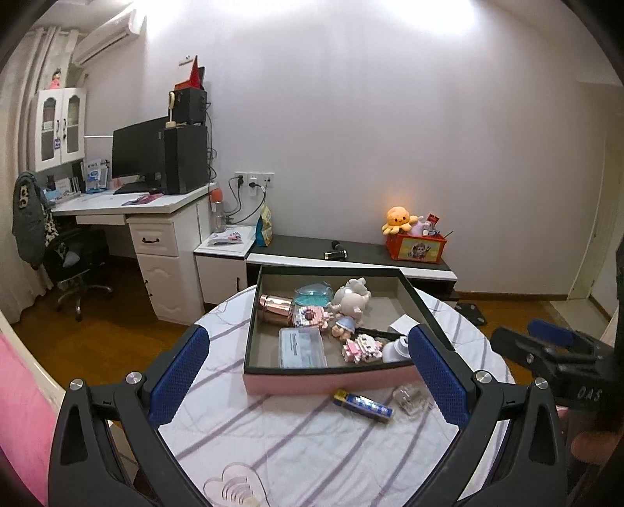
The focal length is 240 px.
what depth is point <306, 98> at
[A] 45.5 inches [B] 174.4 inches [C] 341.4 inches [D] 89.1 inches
A

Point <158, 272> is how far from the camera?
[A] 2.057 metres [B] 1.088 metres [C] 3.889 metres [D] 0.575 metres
B

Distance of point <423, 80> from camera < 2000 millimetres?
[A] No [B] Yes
B

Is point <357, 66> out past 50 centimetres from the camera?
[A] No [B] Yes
B

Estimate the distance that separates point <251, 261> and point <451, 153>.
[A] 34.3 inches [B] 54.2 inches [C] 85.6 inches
B

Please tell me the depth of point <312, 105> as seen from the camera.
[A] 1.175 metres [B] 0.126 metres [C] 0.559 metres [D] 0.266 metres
A

